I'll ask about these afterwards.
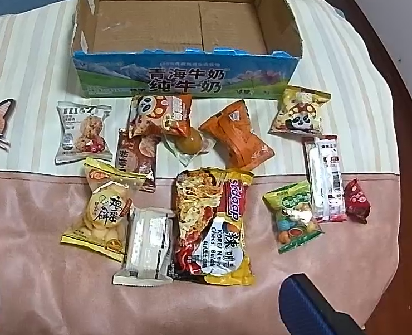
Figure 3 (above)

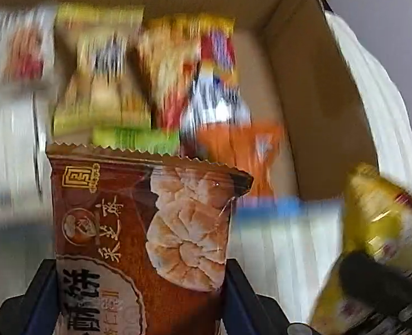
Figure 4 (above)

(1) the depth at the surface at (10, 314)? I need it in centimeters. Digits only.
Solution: 7.2
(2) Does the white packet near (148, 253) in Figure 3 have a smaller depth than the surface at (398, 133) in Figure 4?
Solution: yep
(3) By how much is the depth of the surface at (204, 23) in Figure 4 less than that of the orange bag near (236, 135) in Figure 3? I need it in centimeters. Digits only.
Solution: 6.3
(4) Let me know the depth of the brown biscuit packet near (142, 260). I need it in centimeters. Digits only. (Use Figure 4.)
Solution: 9.6
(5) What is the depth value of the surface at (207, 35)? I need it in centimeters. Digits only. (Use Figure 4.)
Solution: 36.6
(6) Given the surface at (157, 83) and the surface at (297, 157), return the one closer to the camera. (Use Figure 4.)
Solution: surface at (157, 83)
